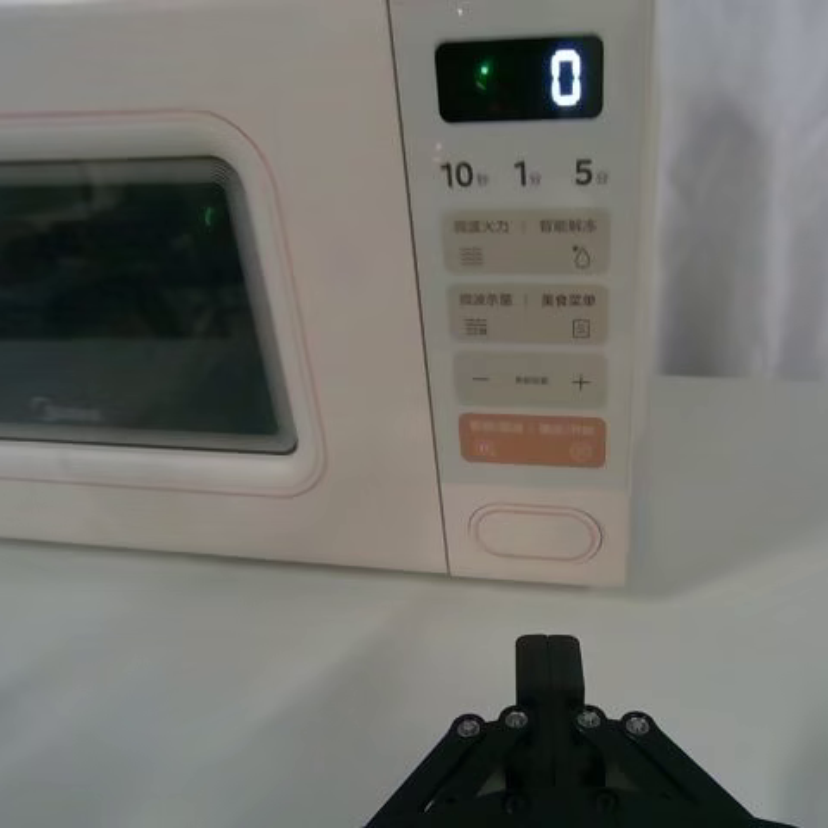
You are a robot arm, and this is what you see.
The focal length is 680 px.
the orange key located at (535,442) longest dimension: 5.9 cm
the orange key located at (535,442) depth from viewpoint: 27.2 cm
